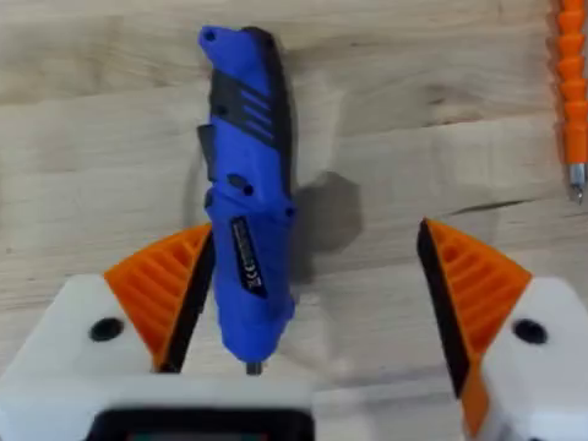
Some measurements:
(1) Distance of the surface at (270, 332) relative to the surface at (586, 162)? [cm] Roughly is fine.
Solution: 23 cm
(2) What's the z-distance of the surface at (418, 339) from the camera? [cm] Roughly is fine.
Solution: 32 cm
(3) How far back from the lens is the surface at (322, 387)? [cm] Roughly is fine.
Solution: 33 cm
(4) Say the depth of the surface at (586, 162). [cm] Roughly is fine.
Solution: 28 cm
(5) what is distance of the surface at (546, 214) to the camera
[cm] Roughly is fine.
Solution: 30 cm
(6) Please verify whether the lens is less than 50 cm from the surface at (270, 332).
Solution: yes
